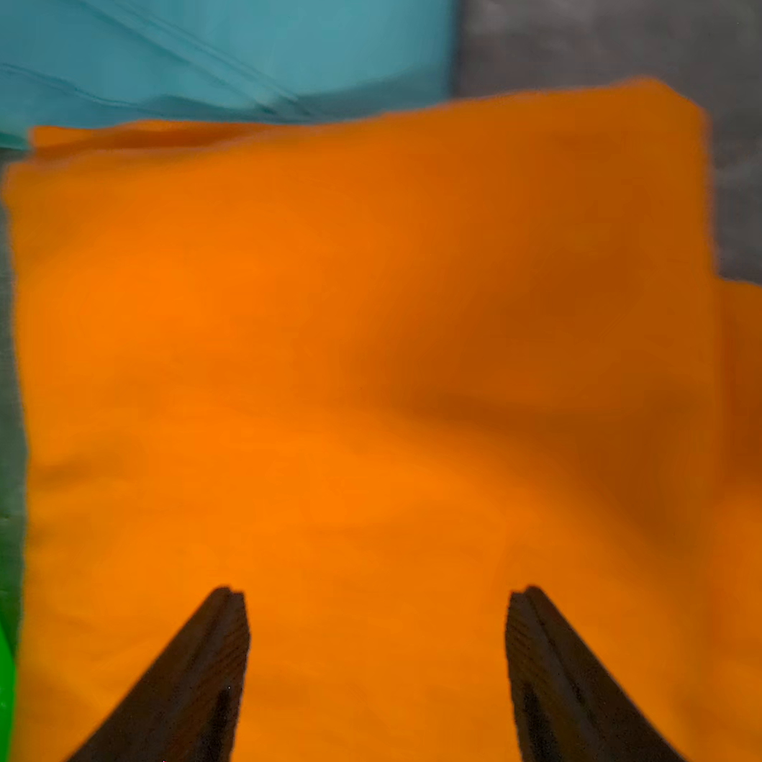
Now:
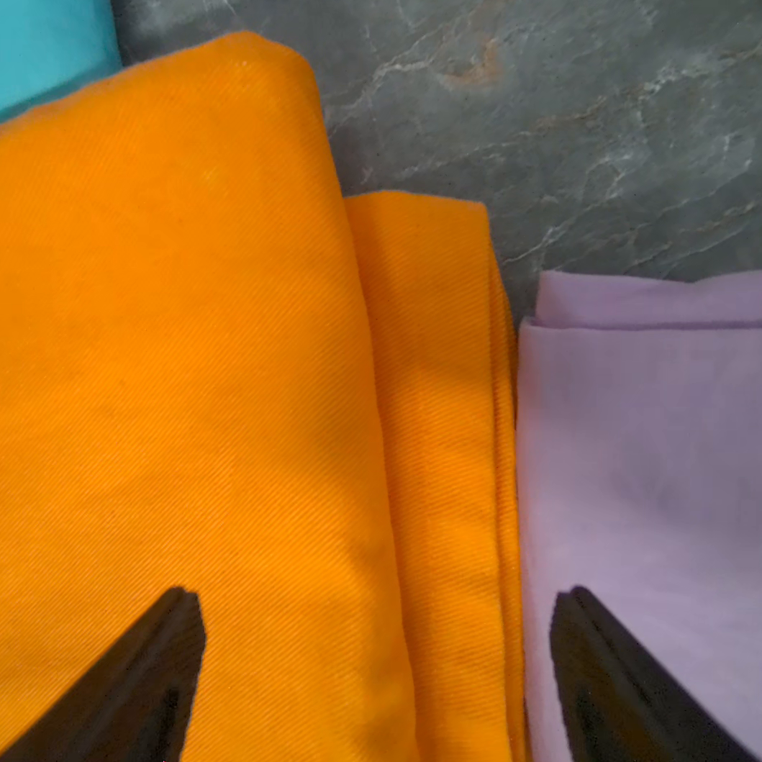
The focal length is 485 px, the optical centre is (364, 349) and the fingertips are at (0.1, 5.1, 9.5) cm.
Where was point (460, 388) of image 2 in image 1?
out of view
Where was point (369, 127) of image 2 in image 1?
[739, 202]
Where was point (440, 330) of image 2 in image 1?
out of view
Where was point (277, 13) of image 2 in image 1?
[650, 47]
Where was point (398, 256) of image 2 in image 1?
[758, 363]
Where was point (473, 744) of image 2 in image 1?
out of view
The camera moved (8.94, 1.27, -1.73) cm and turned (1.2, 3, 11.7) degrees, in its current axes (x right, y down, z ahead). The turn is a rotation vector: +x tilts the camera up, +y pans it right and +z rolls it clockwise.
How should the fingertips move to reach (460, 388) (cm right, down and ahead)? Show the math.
Same point in image 1: out of view, so can't triangulate
Depth ≈ 14.9 cm
Right of the camera = (x - centre x) * depth / focal length = (460 - 364) * 14.9 / 485 = 2.9 cm
Down from the camera = (y - centre y) * depth / focal length = (388 - 349) * 14.9 / 485 = 1.2 cm
Offset = (right, down, depth) - fingertips = (2.9, 1.2, 14.9) - (0.1, 5.1, 9.5) = (2.8, -3.9, 5.4) cm
Between the fingers? no
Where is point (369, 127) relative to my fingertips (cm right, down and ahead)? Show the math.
Same point in image 1: (739, 202)
Lens distortion: small
Corrected for the turn = (739, 202) rotated by (-1.2, -3, -11.7) degrees = (663, 151)
Disparity in x = 663 - 369 = 294 px
Pixels from centre = 663 - 364 = 299 px
Depth = (focal length * move right - pixels from centre * move ahead) / disparity = (485 * 8.94 - 299 * (-1.73)) / 294 = (4335.9 - (-517.27)) / 294 = 4853.17 / 294 = 16.5 cm
Right of the camera ≈ 0.2 cm
Down from the camera ≈ -7.1 cm
Offset = (right, down, depth) - fingertips = (0.2, -7.1, 16.5) - (0.1, 5.1, 9.5) = (0.1, -12.2, 7.0) cm
Between the fingers? no
